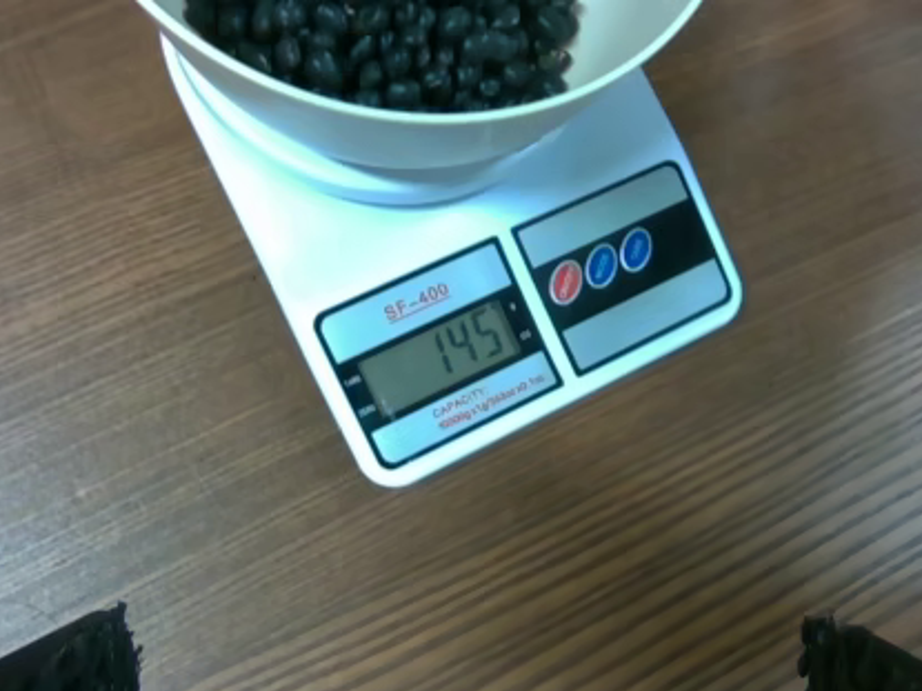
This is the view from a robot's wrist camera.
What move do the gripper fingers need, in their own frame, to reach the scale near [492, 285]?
Right by 0.002 m, up by 0.000 m, forward by 0.165 m
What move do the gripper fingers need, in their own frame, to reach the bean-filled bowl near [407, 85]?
Left by 0.022 m, up by 0.063 m, forward by 0.153 m
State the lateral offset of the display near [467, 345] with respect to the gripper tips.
Left by 0.006 m
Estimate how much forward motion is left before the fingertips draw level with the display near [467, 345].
0.154 m
